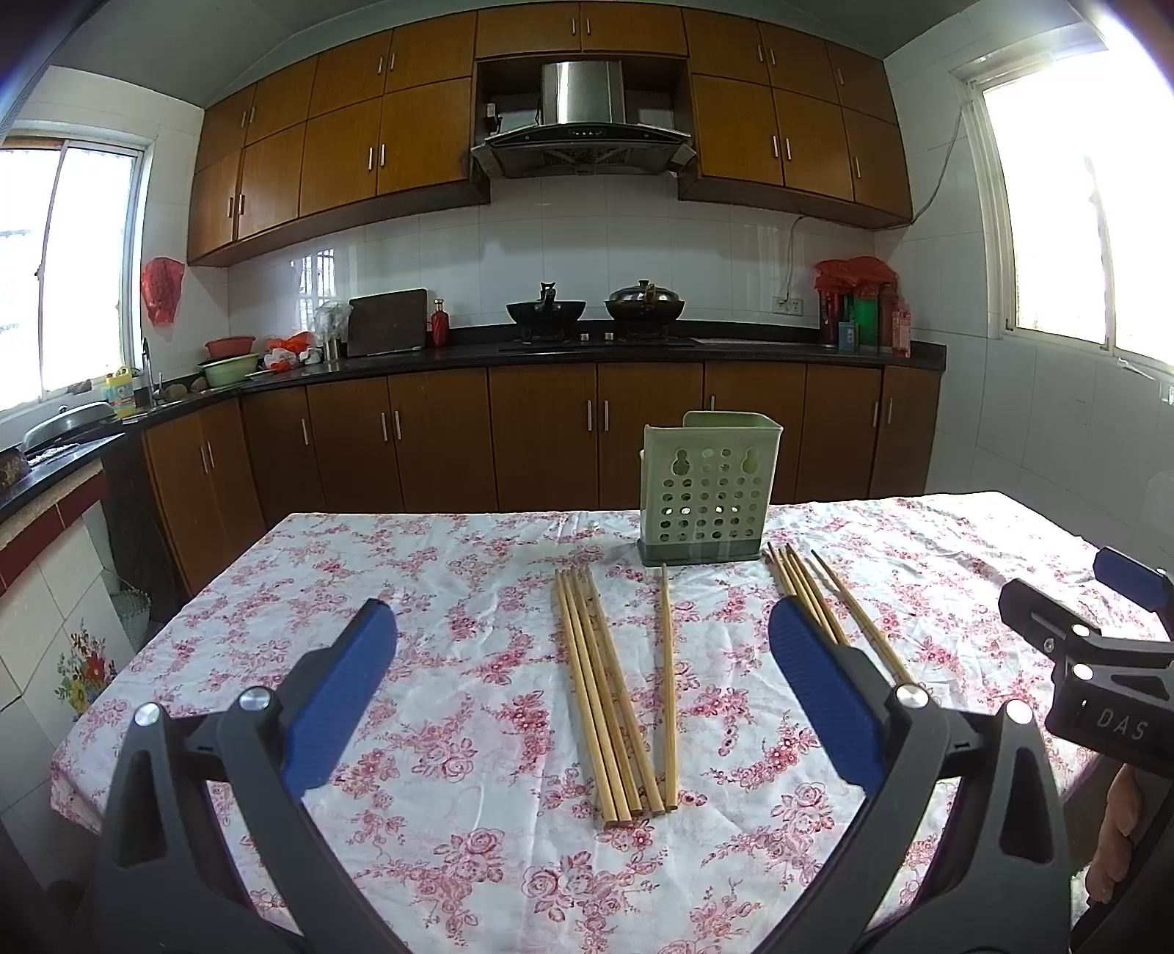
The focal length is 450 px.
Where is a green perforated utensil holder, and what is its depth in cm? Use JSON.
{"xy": [706, 472], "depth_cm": 40.6}
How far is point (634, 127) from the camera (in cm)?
129.4
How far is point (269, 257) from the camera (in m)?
1.799
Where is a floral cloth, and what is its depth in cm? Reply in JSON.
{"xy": [458, 803], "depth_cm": 19.4}
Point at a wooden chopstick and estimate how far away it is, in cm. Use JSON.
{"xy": [596, 604], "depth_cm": 37.5}
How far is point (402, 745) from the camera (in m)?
0.229
